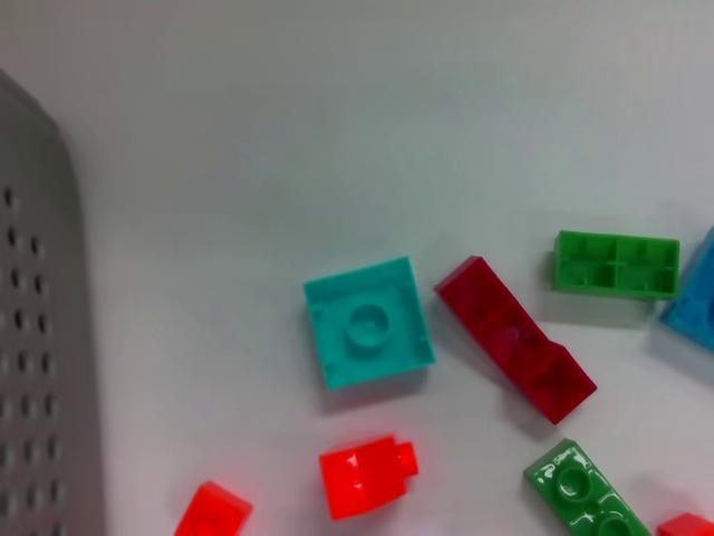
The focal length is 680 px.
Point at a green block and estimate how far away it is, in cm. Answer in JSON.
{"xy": [608, 265], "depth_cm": 18.9}
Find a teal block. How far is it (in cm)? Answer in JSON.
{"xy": [365, 312], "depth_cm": 19.4}
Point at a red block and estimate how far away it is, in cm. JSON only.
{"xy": [533, 362], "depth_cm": 18.7}
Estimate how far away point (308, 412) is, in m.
0.198
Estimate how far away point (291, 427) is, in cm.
19.8
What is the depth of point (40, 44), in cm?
22.4
